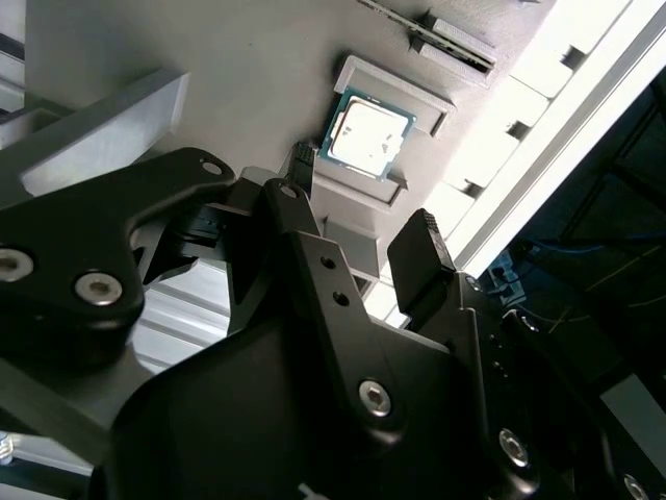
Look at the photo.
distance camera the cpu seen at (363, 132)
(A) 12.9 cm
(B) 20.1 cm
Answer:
(B) 20.1 cm
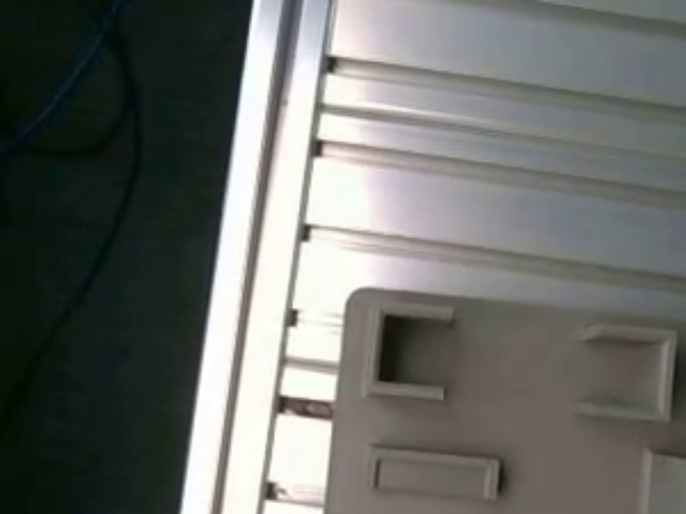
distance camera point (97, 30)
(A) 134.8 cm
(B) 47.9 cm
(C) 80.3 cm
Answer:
(A) 134.8 cm
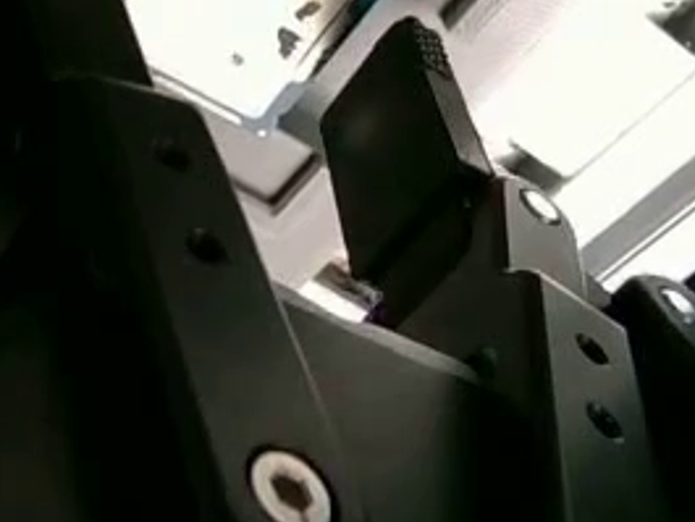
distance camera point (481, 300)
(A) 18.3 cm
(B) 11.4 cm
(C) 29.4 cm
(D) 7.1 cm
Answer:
(B) 11.4 cm
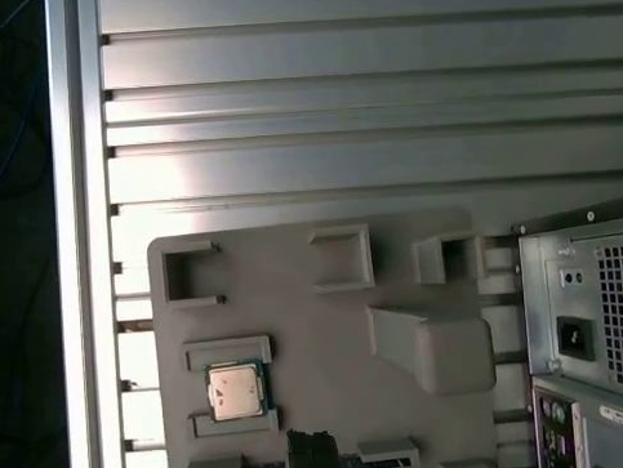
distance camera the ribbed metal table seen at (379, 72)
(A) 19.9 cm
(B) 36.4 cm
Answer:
(B) 36.4 cm
